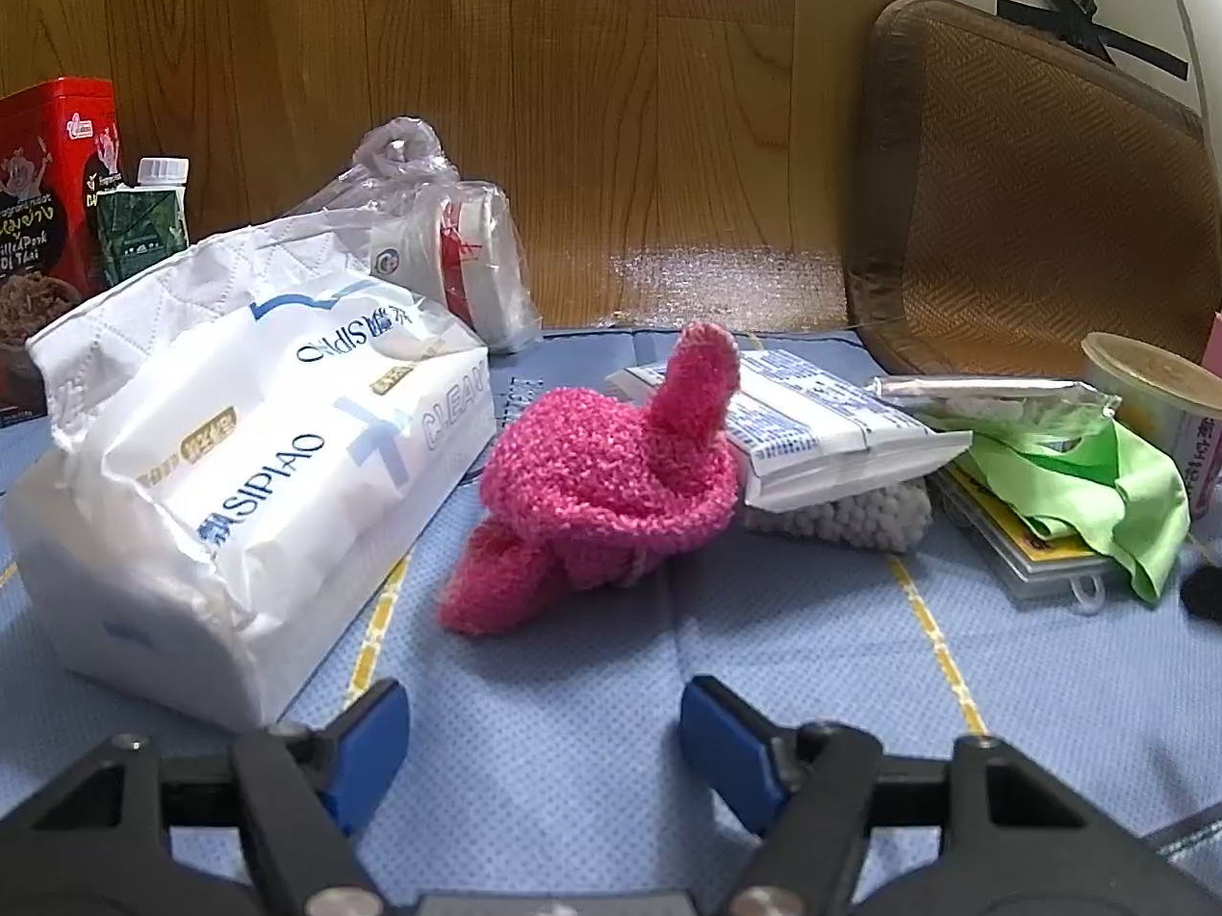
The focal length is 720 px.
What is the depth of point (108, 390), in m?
0.136
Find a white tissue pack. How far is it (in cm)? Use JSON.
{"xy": [250, 483], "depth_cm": 15.6}
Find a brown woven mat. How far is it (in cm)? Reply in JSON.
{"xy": [1039, 194], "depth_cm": 36.2}
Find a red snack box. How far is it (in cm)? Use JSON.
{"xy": [29, 233], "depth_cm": 27.3}
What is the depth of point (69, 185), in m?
0.272
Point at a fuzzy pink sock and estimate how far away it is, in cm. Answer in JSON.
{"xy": [606, 483], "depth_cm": 16.5}
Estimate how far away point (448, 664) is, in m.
0.171
